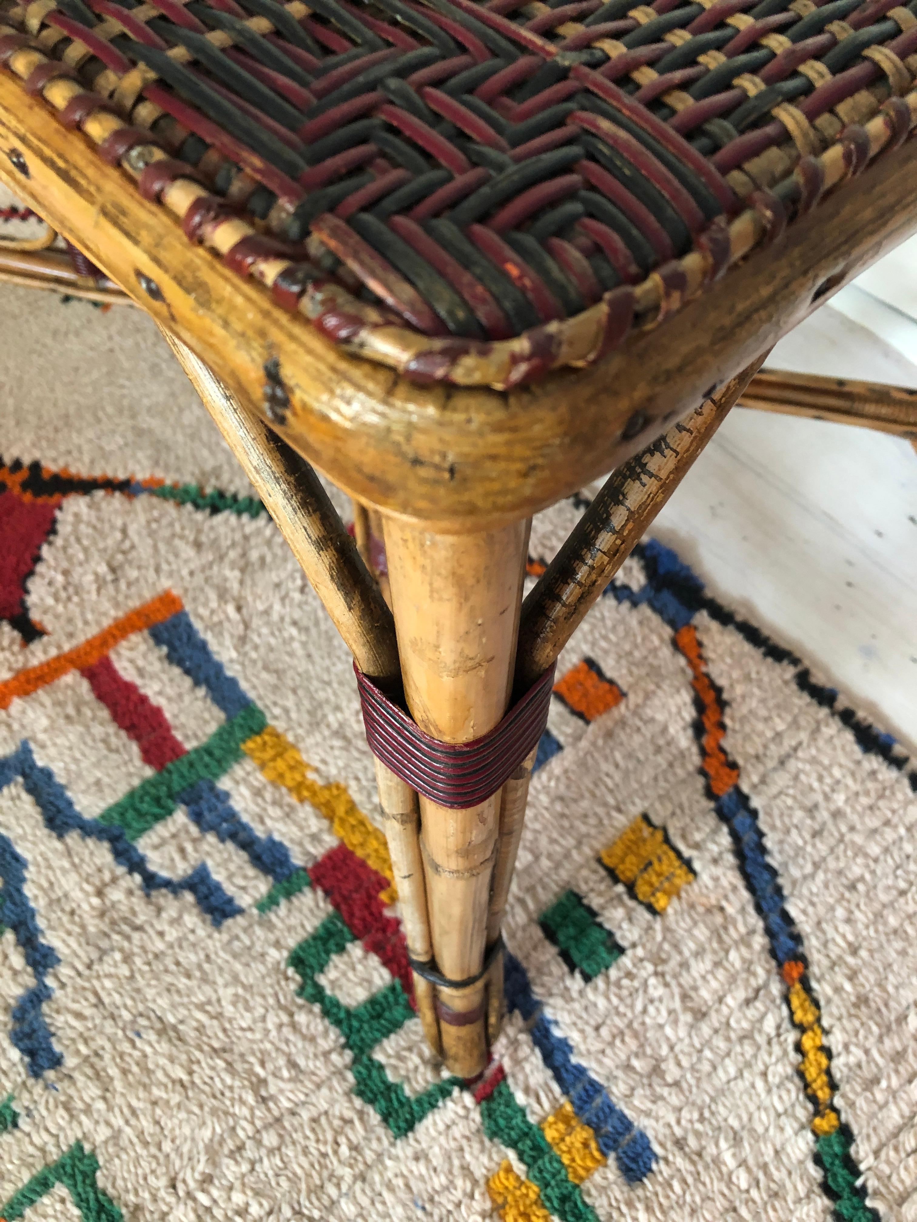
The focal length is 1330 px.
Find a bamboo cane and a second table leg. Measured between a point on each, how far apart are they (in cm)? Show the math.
Bamboo cane: at (346, 611), depth ≈ 53.1 cm
Second table leg: at (459, 709), depth ≈ 49.8 cm
Offset across the image ≈ 5.8 cm
Depth offset = 53.1 - 49.8 = 3.3 cm
Total distance = sqrt(offset across the image^2 + depth offset^2) = sqrt(5.8^2 + 3.3^2) = 6.7 cm
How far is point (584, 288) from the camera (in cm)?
38.7
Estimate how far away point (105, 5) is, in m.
0.446
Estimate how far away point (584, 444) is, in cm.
38.8
